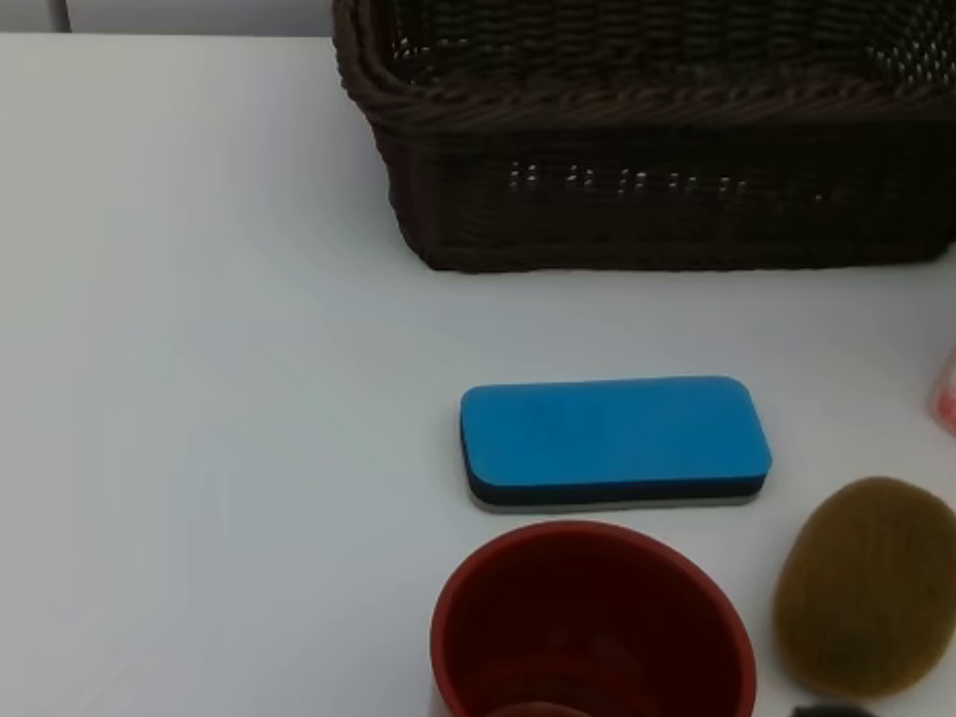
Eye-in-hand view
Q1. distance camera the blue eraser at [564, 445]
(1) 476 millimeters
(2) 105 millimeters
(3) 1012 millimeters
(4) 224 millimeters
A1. (1)

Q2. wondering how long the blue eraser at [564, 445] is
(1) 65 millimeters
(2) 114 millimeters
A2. (2)

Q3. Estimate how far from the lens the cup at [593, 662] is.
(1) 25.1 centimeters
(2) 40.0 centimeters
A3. (2)

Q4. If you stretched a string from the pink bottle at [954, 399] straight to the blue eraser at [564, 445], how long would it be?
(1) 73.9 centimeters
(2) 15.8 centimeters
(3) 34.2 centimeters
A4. (2)

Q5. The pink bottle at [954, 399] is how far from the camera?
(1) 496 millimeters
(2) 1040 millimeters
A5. (1)

